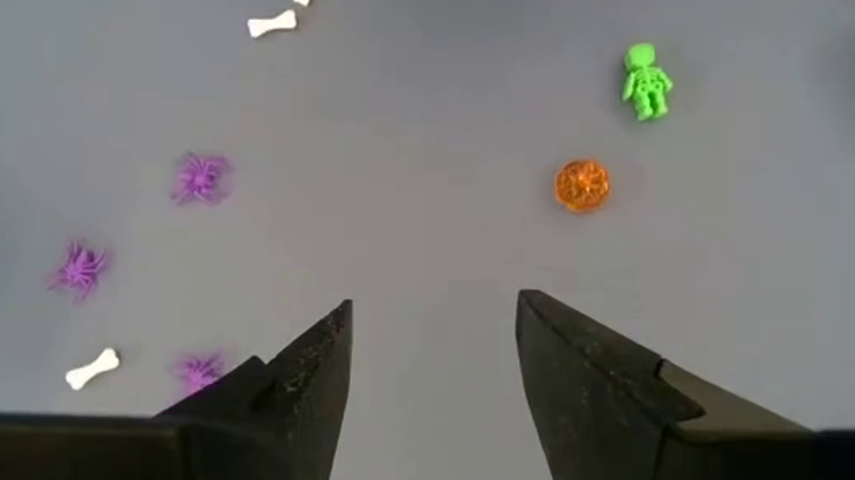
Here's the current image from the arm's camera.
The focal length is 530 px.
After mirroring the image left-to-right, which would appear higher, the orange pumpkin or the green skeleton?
the green skeleton
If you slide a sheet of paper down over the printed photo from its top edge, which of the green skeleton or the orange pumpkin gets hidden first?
the green skeleton
